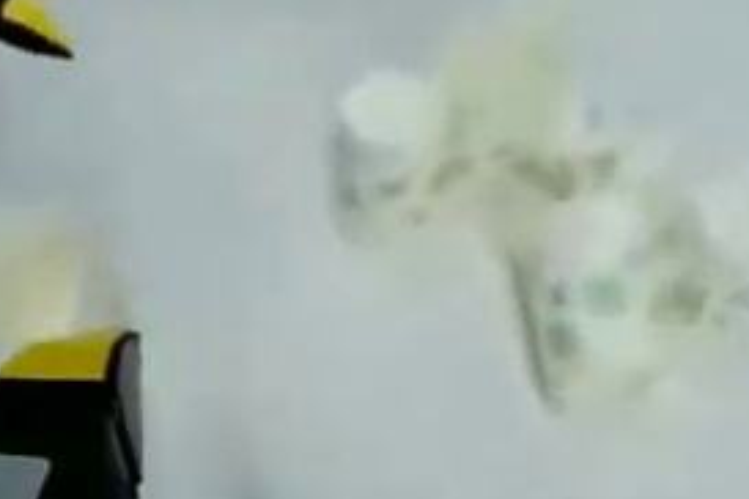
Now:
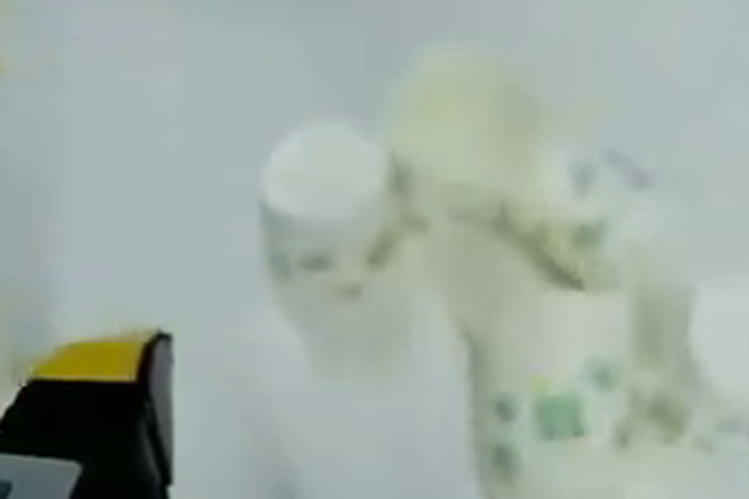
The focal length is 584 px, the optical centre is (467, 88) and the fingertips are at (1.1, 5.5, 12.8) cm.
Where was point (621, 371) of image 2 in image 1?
[647, 262]
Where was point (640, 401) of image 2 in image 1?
[665, 288]
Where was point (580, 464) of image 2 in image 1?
[623, 335]
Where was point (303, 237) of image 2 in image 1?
[382, 165]
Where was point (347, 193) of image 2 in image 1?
[418, 127]
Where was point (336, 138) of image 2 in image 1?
[401, 88]
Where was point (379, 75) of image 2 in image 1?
[403, 55]
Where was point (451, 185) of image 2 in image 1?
[490, 129]
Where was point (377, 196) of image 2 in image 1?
[439, 134]
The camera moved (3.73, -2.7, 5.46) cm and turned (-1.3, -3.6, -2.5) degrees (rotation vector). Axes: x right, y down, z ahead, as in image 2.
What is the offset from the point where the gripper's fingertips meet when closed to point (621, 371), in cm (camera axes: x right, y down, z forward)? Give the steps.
Match in image 1: (647, 262)
Lens distortion: too large to triangulate
Estimated depth ≈ 19.1 cm
Right of the camera ≈ 5.6 cm
Down from the camera ≈ 10.4 cm
Offset = (right, down, depth) - fingertips = (5.6, 10.4, 19.1) - (1.1, 5.5, 12.8) = (4.5, 4.9, 6.3) cm
Would the fingertips close on that exact spot? no
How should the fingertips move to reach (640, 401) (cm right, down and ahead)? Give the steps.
Match in image 1: (665, 288)
Lens distortion: too large to triangulate
Estimated depth ≈ 18.9 cm
Right of the camera ≈ 6.5 cm
Down from the camera ≈ 11.8 cm
Offset = (right, down, depth) - fingertips = (6.5, 11.8, 18.9) - (1.1, 5.5, 12.8) = (5.4, 6.3, 6.1) cm
Would the fingertips close on that exact spot? no
